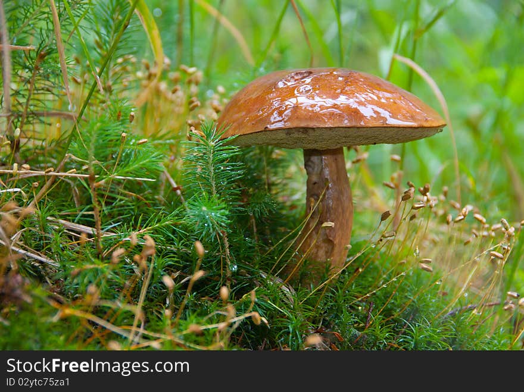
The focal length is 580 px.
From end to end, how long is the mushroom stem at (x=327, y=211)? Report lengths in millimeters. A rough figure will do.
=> about 57 millimetres
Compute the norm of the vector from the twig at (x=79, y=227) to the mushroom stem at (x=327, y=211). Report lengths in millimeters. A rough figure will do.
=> about 105 millimetres
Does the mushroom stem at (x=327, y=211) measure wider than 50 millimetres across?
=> no
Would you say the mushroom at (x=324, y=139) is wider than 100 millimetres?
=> no
